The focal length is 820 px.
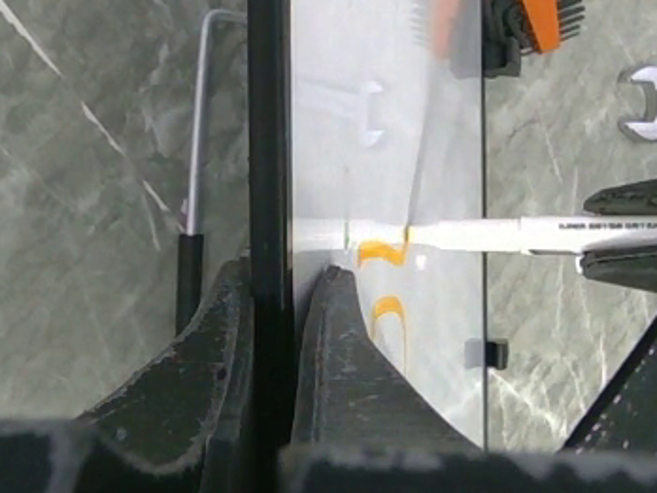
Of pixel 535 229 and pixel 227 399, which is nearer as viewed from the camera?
pixel 227 399

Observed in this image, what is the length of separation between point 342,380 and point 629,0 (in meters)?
0.466

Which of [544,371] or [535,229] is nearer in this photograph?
[535,229]

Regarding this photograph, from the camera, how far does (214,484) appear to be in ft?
0.208

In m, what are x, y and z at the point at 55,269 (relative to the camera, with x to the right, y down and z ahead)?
(-0.108, 0.009, 0.325)

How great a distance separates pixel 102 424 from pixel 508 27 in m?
0.392

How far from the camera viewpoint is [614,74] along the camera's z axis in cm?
48.6

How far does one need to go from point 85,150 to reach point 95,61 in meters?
0.036

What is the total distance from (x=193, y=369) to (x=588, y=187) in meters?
0.420

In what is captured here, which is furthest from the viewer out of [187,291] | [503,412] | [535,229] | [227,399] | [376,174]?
[503,412]

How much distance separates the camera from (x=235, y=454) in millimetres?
71

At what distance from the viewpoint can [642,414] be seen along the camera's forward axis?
512mm

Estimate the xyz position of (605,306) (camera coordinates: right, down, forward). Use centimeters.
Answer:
(16.6, 3.6, 49.2)

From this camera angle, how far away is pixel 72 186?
12.83 inches

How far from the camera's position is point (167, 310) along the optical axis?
1.150 feet

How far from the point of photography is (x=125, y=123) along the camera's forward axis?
0.335m

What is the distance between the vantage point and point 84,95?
1.068 feet

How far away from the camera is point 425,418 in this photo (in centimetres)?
8.4

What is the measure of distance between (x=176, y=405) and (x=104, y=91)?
267 millimetres

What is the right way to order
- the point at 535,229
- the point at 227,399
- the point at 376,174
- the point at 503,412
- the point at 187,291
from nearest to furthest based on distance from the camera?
the point at 227,399
the point at 376,174
the point at 535,229
the point at 187,291
the point at 503,412

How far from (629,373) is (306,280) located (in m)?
0.427

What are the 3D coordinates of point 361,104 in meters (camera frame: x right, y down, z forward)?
(0.007, -0.029, 0.167)

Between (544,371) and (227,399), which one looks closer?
(227,399)
